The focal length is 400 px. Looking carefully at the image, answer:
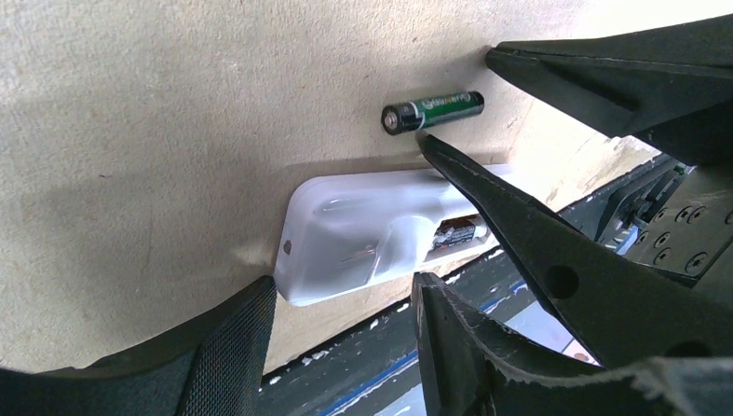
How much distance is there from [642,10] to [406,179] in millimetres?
166

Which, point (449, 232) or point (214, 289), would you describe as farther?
point (449, 232)

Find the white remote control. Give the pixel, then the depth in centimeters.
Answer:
[360,232], 13.5 centimeters

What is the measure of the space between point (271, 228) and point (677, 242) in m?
0.12

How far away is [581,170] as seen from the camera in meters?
0.28

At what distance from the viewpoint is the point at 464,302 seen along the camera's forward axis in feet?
0.36

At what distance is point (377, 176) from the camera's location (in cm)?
14.2

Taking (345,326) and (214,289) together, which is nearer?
(214,289)

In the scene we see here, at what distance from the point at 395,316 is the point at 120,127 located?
17.3 centimetres

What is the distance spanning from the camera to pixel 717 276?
8.8 centimetres

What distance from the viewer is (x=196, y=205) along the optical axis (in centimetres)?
11.2

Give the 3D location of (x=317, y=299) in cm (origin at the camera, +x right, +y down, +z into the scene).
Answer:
(-1.8, 3.3, 14.3)

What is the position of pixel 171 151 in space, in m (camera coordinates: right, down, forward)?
(-0.048, -0.014, 0.100)

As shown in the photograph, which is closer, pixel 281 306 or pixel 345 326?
pixel 281 306

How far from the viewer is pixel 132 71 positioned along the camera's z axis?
85 millimetres

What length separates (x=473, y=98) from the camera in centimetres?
15.2

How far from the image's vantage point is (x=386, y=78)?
0.418 feet
